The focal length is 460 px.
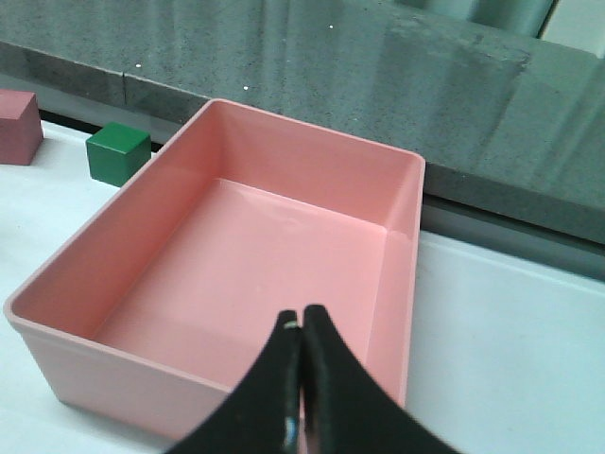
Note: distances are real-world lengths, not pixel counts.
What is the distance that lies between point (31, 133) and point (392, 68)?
48.8 cm

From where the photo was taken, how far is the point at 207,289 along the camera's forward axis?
428mm

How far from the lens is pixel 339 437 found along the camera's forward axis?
6.4 centimetres

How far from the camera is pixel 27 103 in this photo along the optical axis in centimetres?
51.0

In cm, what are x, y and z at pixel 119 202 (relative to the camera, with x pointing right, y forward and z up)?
(-13.9, 36.2, 1.0)

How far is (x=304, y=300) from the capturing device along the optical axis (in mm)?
440

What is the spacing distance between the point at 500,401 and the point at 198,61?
502 millimetres

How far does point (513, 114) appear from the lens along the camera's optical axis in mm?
642

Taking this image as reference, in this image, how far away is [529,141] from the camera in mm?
587

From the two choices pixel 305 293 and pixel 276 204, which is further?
pixel 276 204

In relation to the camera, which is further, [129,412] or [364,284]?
[364,284]

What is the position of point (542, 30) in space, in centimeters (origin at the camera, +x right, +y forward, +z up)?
(51.7, 100.2, 39.5)

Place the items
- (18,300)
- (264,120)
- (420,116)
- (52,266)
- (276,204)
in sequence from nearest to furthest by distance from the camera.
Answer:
(18,300) < (52,266) < (264,120) < (276,204) < (420,116)

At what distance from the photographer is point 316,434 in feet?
0.24

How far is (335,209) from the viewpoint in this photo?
549mm

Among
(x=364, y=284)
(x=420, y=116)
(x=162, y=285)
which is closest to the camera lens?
(x=162, y=285)

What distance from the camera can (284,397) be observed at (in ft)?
0.25

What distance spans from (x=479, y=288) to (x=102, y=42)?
53.1 centimetres

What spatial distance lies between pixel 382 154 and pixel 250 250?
173 millimetres

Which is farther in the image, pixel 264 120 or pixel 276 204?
pixel 276 204

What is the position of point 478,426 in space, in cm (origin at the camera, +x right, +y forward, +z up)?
(14.5, 38.0, -17.0)

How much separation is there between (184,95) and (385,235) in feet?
0.91

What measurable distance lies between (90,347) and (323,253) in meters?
0.27
